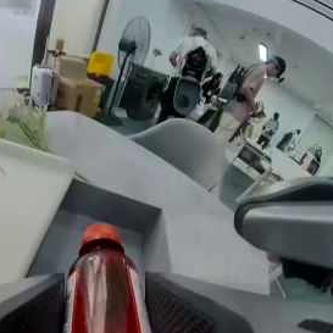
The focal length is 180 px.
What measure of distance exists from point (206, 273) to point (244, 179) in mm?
3159

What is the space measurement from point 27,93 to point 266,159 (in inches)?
148.53

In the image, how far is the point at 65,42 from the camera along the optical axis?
7.203 ft

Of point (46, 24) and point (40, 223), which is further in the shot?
point (46, 24)

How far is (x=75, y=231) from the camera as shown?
19.2 cm

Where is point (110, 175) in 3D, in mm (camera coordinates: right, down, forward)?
(-102, 15, 330)

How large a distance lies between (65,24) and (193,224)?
3068 mm

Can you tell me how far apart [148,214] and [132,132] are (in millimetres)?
2576

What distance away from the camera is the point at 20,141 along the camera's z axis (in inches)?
9.30

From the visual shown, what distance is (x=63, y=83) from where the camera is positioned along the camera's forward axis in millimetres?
1943

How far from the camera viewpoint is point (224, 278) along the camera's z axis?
0.855 ft

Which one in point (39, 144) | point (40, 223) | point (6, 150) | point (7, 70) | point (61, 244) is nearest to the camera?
point (40, 223)

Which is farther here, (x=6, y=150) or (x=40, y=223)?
(x=6, y=150)

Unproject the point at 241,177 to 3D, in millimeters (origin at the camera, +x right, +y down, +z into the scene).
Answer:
(1277, 167, 3206)

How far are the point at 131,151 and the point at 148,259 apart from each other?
0.29 meters

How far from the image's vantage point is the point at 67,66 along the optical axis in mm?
2019

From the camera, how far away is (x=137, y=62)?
9.338ft

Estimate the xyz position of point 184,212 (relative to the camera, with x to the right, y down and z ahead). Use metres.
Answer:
(0.036, 0.085, 0.346)

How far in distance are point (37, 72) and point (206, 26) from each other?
482.7cm

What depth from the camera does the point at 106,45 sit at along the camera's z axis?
2.69 metres

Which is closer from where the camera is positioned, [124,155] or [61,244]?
[61,244]

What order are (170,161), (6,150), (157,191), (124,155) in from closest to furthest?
(6,150) < (157,191) < (124,155) < (170,161)

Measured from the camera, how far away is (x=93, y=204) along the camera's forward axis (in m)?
0.20
